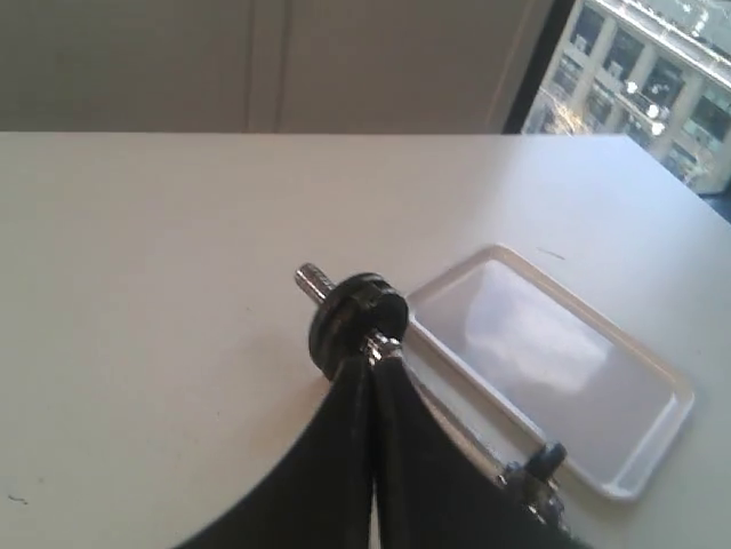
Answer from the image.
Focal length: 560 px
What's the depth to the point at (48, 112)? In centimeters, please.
97.2 cm
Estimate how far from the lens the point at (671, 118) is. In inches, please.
97.2 in
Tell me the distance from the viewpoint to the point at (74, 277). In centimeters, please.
51.4 cm
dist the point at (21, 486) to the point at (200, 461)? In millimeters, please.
111 mm
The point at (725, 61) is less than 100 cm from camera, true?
no
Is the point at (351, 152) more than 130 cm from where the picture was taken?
no
